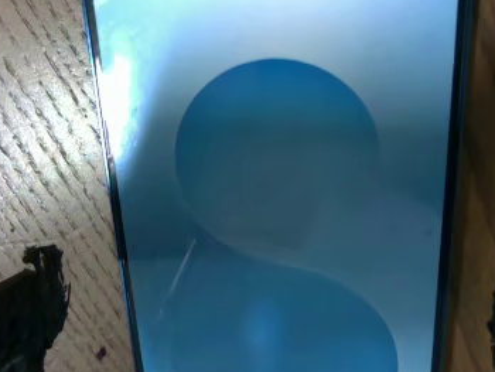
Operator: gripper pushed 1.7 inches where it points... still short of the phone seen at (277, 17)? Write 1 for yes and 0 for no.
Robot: 0
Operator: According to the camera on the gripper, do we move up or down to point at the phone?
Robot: Up.
